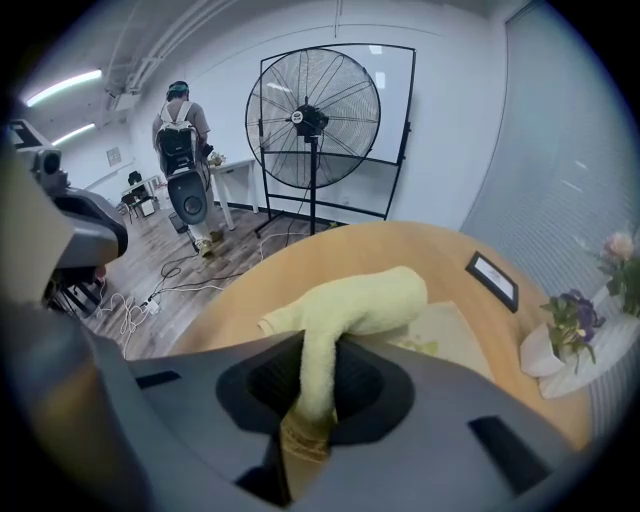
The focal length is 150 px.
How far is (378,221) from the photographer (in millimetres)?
380

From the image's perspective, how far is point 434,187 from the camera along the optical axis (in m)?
1.060

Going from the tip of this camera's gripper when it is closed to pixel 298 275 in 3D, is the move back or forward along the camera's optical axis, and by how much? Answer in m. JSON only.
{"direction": "forward", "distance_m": 0.125}

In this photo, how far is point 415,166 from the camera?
104.8cm

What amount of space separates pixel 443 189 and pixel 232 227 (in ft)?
7.430

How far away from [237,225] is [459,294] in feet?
6.949

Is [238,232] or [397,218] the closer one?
[397,218]

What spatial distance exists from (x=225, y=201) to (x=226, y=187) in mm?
761

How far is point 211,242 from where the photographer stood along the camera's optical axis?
1.425 m

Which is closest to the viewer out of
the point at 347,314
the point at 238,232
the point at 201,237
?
the point at 347,314

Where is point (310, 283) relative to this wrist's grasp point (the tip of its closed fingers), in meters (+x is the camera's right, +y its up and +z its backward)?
(-0.010, 0.015, -0.114)

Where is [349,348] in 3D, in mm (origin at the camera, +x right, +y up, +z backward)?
(16, -52, -78)

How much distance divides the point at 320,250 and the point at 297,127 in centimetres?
84.8

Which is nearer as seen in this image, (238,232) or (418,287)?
(418,287)

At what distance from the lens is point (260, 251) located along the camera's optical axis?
4.684 ft

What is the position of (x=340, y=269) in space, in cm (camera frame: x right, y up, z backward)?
(3.1, -1.9, -24.4)

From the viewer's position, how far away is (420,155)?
3.205 ft

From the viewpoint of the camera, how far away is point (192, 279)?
1.095 meters

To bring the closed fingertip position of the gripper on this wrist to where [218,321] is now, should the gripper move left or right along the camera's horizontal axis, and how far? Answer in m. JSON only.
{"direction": "left", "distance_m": 0.129}

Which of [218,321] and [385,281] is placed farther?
[218,321]

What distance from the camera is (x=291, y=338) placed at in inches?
3.71

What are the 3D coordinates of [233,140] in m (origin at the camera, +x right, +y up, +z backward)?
(-1.114, 1.483, -1.449)

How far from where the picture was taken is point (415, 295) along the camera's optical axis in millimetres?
109

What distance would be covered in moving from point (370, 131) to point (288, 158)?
563 mm

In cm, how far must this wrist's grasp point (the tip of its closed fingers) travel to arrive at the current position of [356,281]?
4.9

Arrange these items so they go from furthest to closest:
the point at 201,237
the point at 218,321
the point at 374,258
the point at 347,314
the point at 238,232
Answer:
the point at 238,232, the point at 201,237, the point at 374,258, the point at 218,321, the point at 347,314

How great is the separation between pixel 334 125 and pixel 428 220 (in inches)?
46.55
